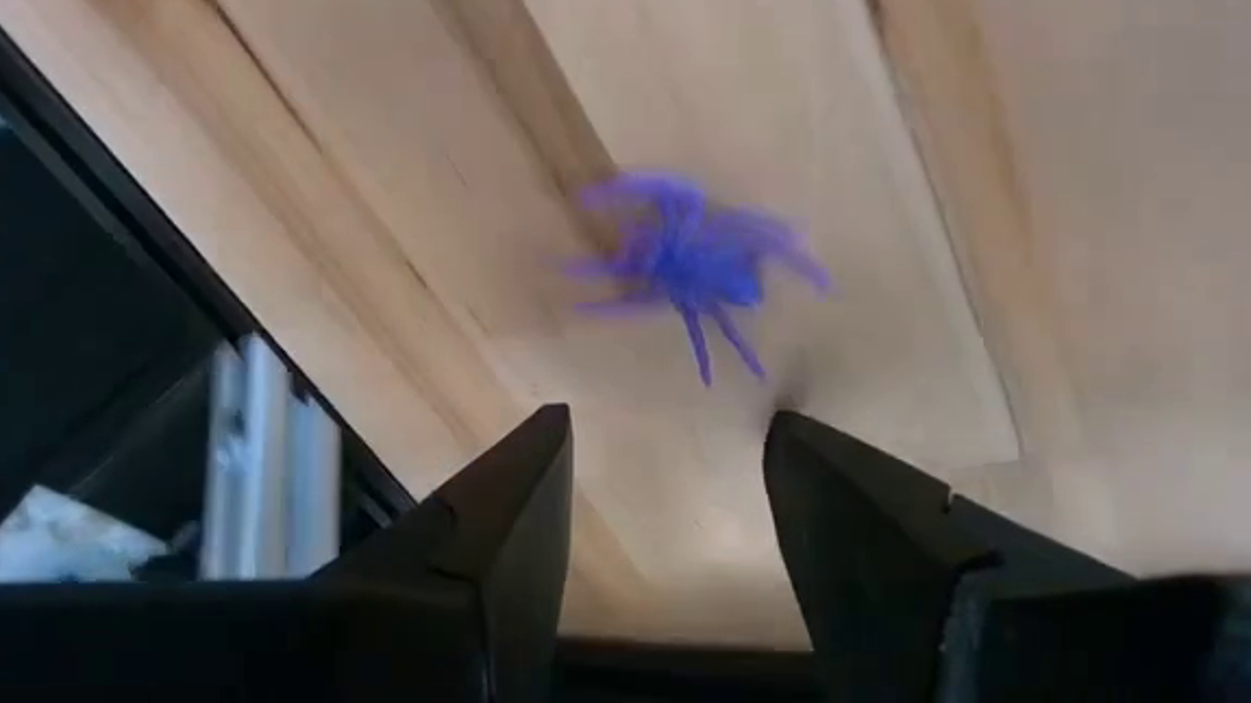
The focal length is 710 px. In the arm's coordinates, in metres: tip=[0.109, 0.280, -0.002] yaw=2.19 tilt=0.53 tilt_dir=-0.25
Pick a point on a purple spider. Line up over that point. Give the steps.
Purple spider: at (692, 264)
Where the gripper would land: (687, 420)
Gap right in the image ~ -0.001 m
Gap up in the image ~ 0.029 m
Image right, in the arm's axes = (cos(yaw), sin(yaw)) = (cos(2.19), sin(2.19)) = (-0.580, 0.814)
Image up, in the arm's axes = (-sin(yaw), cos(yaw)) = (-0.814, -0.580)
Move = gap right * image right + gap up * image up = -0.001 * (-0.580, 0.814) + 0.029 * (-0.814, -0.580) = (-0.023, -0.018) m
Target = tip + move = (0.109, 0.280) + (-0.023, -0.018) = (0.086, 0.262) m
Length of the move = sqrt((-0.023)**2 + (-0.018)**2) = 0.029 m
Lined up before moving (within 0.02 m)? 0.029 >= 0.02, so no
